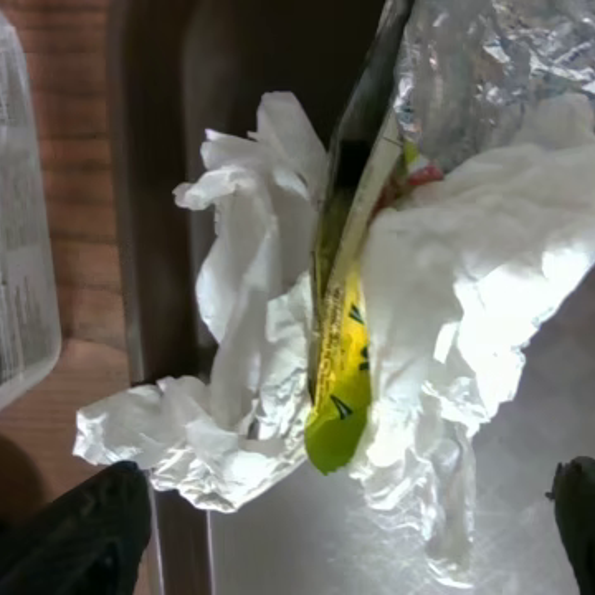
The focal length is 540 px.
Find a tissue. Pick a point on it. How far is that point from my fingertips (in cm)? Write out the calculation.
Where the fingertips would meet: pixel (342, 488), depth ≈ 9.5 cm
Tissue: pixel (481, 253), depth ≈ 10.5 cm
Forward = object depth - fingertip depth = 10.5 - 9.5 = 1.0 cm
Right of the fingertips ≈ 2.7 cm
Down from the fingertips ≈ -4.2 cm
Distance = sqrt(forward^2 + right^2 + down^2) = sqrt(1.0^2 + 2.7^2 + (-4.2)^2) = 5.1 cm
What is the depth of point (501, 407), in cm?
16.2
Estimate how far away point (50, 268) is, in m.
0.157
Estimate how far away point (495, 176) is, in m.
0.113
